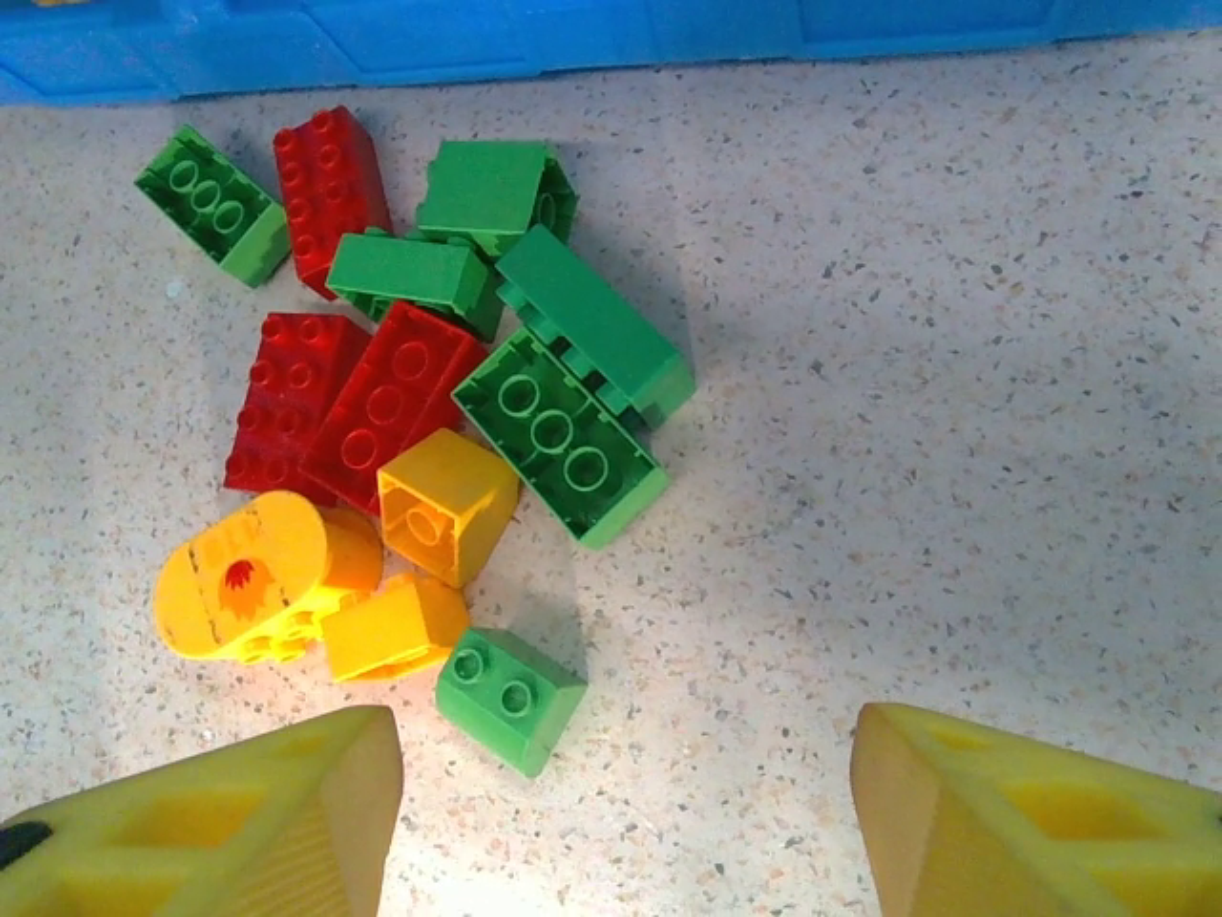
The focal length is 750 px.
Is the green brick at column 569, row 449 more than 0.07m in width?
no
Is the green lego at column 503, row 692 located up or down from the green brick at column 569, row 449, as seen in the picture?
down
left or right: which way does the red lego at column 333, row 191 go to reach the green brick at column 569, row 449?
right
